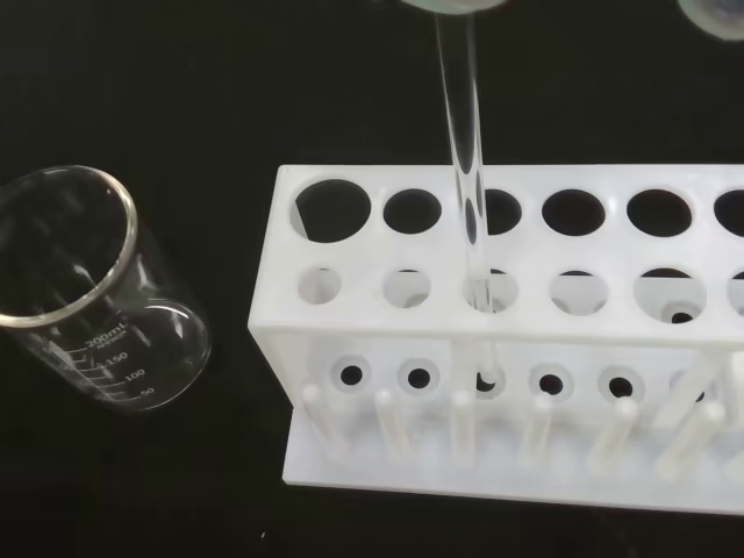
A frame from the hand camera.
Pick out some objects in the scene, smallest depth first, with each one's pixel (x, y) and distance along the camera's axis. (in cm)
white test tube rack: [608, 367], 31.2 cm
clear glass beaker: [84, 287], 31.2 cm

